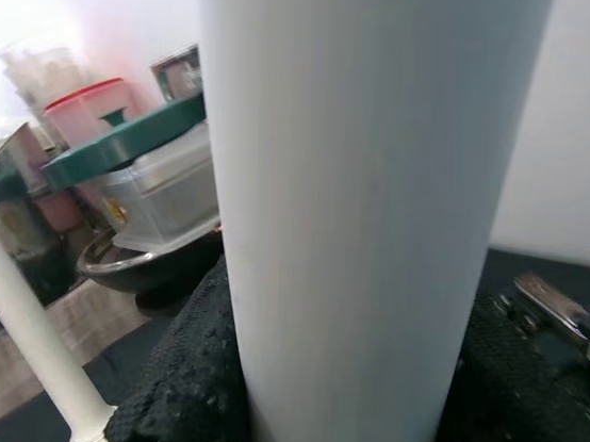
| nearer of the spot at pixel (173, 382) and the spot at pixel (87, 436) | The spot at pixel (173, 382). |
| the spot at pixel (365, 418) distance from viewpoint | 6.0cm. |
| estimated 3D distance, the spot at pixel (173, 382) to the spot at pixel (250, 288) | 1.6cm. |
